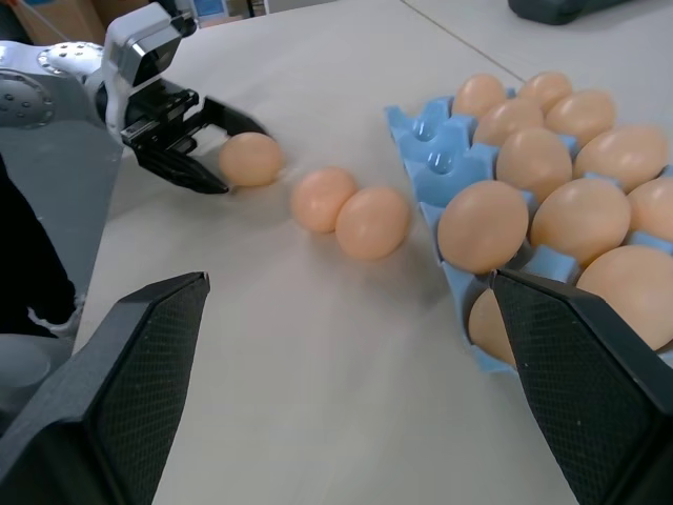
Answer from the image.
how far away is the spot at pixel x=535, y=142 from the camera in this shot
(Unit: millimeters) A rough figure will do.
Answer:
220
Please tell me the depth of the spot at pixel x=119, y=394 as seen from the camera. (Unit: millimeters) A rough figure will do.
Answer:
60
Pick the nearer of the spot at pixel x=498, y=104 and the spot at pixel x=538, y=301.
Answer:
spot at pixel x=538, y=301
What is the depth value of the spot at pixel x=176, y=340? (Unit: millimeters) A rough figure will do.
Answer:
80
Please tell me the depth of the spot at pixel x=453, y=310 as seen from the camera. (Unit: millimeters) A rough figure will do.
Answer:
222
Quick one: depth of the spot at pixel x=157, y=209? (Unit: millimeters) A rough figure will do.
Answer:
328
